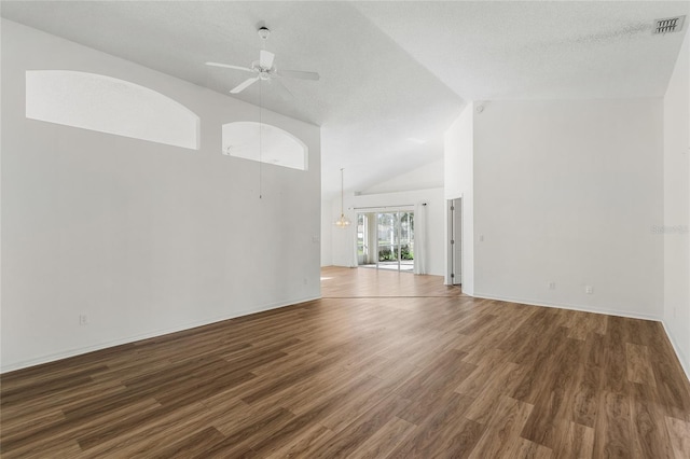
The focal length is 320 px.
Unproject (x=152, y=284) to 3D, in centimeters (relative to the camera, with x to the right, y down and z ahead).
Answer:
(-247, 71, 410)

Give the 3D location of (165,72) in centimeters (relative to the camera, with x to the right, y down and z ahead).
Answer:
(-236, -207, 420)

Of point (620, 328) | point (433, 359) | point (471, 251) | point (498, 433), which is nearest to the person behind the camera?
point (498, 433)

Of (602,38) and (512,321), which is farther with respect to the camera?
(512,321)

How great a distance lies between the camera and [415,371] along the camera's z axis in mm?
3035

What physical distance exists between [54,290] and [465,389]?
421cm

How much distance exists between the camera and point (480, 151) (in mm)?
6234

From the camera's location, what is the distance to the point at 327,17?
359 centimetres

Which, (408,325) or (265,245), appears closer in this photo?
(408,325)

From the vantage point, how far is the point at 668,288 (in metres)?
4.27

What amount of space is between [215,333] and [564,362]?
4067 mm

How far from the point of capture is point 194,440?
205 cm

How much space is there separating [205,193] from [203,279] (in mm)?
1256

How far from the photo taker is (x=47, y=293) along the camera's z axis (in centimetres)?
334

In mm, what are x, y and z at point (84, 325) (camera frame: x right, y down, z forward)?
(-2918, 1081, 3574)

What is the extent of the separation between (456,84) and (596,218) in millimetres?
3162

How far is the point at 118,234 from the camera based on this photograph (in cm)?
383

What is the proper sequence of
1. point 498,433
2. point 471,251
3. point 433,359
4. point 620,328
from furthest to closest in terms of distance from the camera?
point 471,251 > point 620,328 > point 433,359 > point 498,433

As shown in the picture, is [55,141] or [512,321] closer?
[55,141]

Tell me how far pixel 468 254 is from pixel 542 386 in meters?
4.00

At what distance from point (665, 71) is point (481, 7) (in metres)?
2.81

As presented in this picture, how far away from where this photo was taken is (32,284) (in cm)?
325

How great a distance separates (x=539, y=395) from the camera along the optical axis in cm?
259
